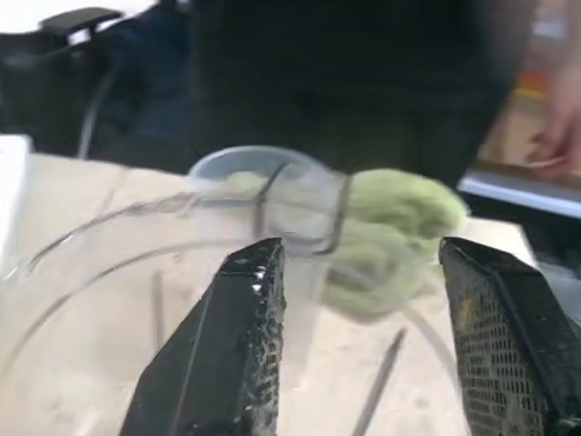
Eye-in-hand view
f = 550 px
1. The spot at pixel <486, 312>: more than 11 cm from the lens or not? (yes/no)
no
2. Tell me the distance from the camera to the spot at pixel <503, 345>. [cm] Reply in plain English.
Seen from the camera, the spot at pixel <503, 345> lies at a depth of 7.1 cm.
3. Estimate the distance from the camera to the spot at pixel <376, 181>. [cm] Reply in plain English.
The z-distance from the camera to the spot at pixel <376, 181> is 45.6 cm.
